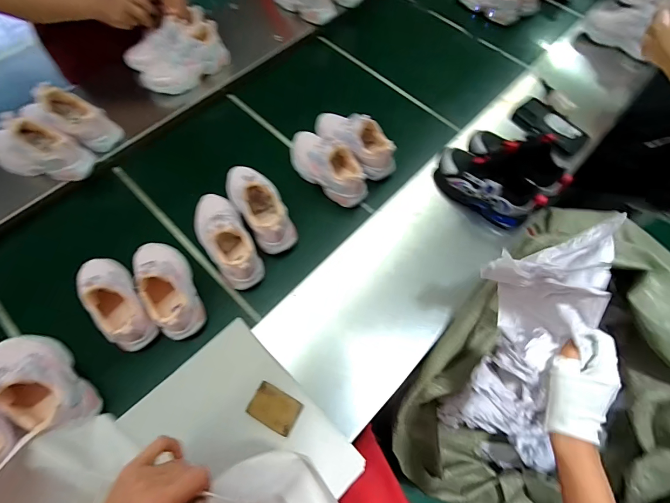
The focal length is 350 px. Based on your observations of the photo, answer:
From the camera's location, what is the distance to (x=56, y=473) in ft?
1.019

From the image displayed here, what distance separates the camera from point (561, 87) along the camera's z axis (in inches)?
34.14

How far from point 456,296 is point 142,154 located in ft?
2.383

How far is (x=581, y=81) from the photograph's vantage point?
84.7cm

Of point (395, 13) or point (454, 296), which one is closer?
point (454, 296)

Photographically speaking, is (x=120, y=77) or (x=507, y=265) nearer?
(x=507, y=265)

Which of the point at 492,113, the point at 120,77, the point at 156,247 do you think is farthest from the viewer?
the point at 120,77

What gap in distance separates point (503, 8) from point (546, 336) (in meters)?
0.947

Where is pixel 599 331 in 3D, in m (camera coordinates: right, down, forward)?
(0.303, 0.092, 0.396)

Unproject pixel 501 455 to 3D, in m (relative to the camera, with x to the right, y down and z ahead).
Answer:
(0.337, 0.414, 0.699)

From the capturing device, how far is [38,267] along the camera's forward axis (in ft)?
3.053

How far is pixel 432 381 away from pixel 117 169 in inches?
30.15

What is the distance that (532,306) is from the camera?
46.8 cm

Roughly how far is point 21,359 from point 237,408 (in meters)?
0.343

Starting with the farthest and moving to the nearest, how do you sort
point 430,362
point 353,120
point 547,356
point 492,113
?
point 492,113, point 353,120, point 430,362, point 547,356

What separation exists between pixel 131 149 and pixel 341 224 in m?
0.490

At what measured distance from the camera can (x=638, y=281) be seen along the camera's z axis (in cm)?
51.1

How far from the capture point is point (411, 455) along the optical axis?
0.693m

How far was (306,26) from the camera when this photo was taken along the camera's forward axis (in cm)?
91.3

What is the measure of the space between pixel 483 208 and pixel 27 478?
73.1 centimetres

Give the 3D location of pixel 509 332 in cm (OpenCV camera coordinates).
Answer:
(23.8, 11.1, 47.1)

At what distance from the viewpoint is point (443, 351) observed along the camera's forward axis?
0.563m

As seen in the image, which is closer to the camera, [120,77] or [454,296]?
[454,296]
